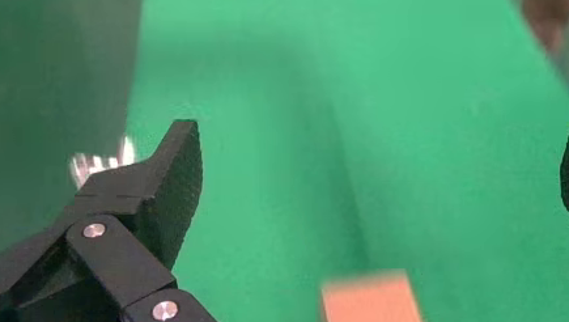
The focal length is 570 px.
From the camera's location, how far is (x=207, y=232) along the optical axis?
624mm

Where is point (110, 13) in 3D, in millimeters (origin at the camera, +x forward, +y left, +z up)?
(1815, 538, 462)

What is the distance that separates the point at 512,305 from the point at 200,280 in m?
0.308

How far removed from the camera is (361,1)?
82.4 cm

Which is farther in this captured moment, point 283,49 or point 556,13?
point 556,13

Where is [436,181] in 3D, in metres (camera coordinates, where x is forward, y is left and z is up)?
(0.636, -0.172, -0.023)

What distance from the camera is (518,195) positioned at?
24.27 inches

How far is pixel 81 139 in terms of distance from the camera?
5.014ft

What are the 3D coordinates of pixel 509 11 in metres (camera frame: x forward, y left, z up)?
(0.783, -0.327, 0.217)

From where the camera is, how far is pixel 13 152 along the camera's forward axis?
151.2 centimetres

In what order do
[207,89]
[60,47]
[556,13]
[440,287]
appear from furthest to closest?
1. [60,47]
2. [556,13]
3. [207,89]
4. [440,287]

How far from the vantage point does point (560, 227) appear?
588 millimetres

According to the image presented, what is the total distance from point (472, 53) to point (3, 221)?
1140 millimetres

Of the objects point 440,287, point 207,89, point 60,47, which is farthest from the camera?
point 60,47

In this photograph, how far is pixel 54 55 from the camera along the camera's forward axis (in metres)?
1.709

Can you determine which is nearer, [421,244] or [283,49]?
[421,244]

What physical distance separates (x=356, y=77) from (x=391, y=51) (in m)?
0.069

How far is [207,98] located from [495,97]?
0.365 m

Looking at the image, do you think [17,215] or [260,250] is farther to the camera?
[17,215]

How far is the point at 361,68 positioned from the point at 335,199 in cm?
20.3

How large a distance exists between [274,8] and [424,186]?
362mm

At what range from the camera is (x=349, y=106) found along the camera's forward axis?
71.0 cm

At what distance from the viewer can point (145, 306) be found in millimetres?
88
